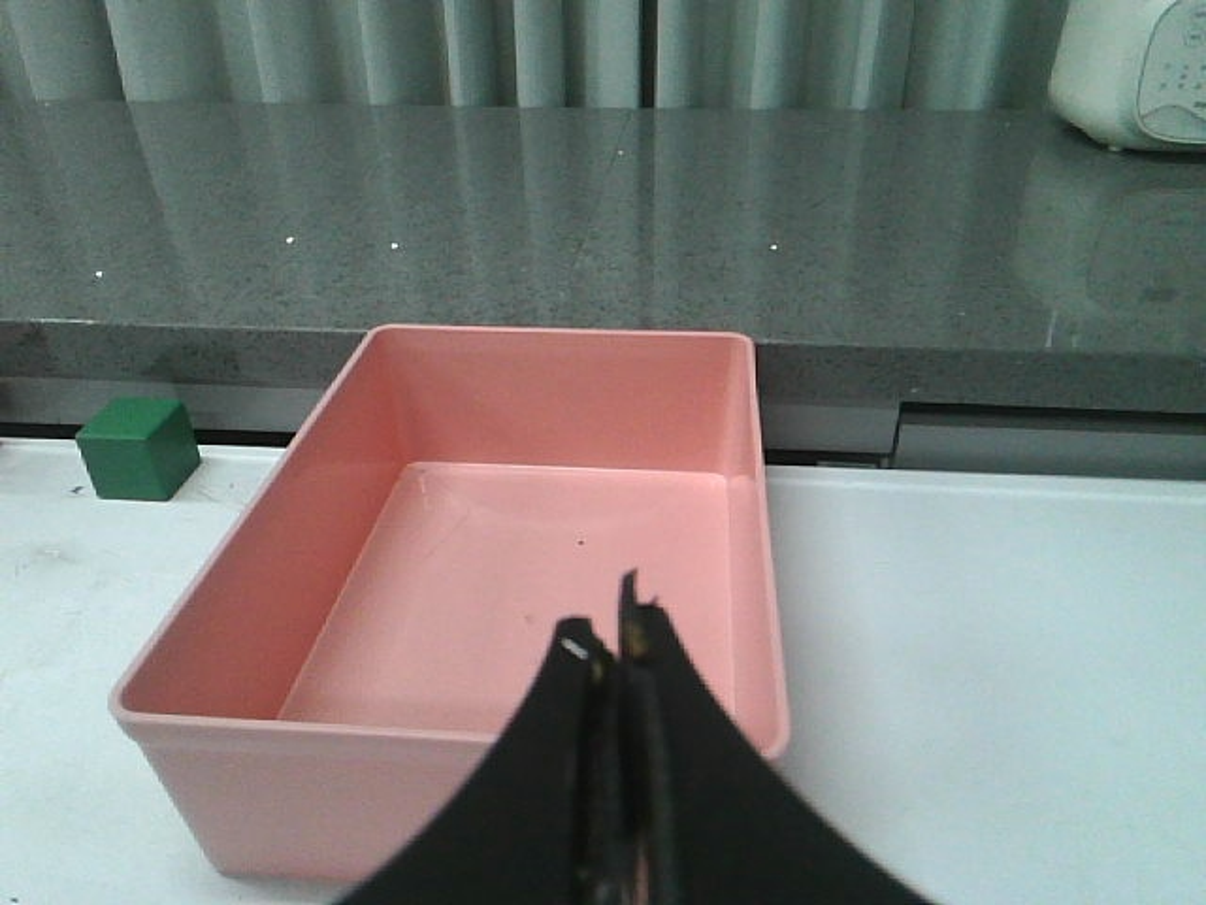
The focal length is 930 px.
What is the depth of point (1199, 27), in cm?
81.1
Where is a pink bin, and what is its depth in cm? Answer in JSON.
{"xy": [475, 481], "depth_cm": 61.0}
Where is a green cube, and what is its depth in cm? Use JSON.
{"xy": [140, 453], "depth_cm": 58.5}
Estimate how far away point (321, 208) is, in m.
0.812
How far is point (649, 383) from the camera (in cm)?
58.1
